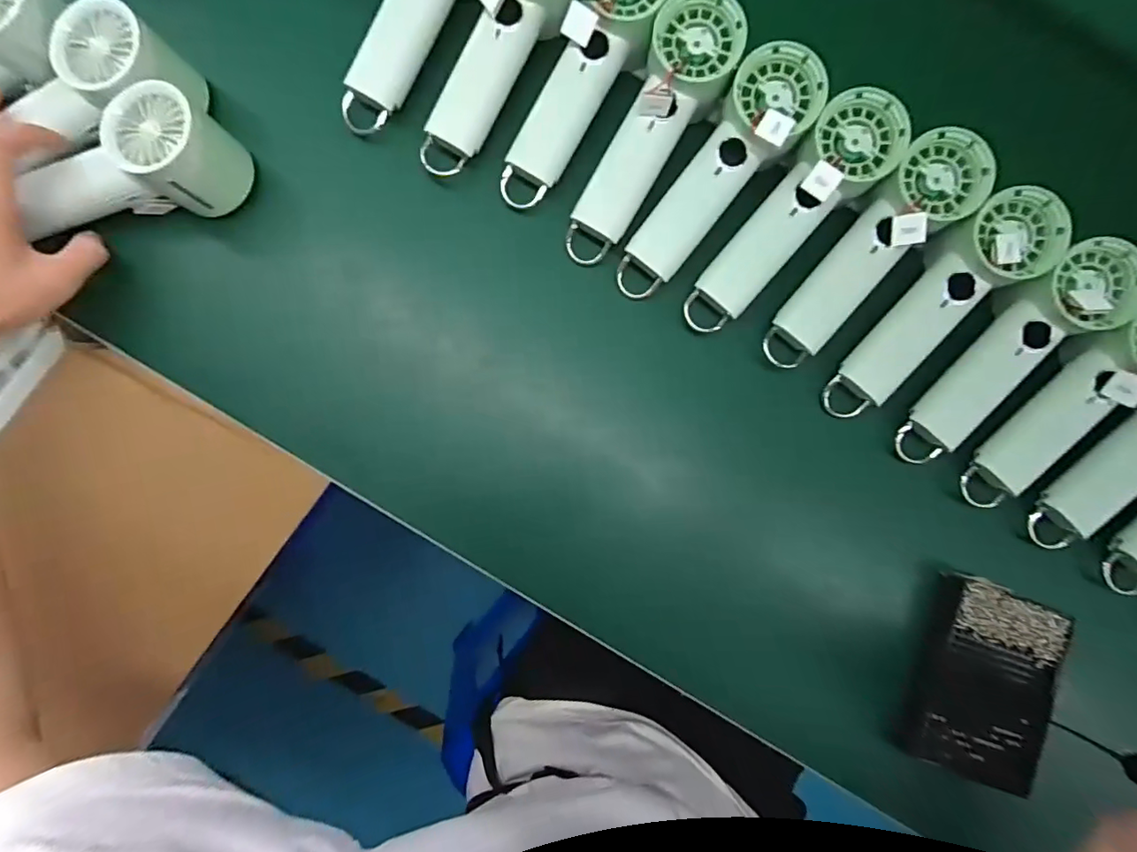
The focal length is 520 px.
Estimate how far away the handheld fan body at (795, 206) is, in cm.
39.4
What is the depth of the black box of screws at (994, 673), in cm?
38.9
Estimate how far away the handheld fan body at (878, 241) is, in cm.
39.7
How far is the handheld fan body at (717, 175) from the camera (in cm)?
39.3
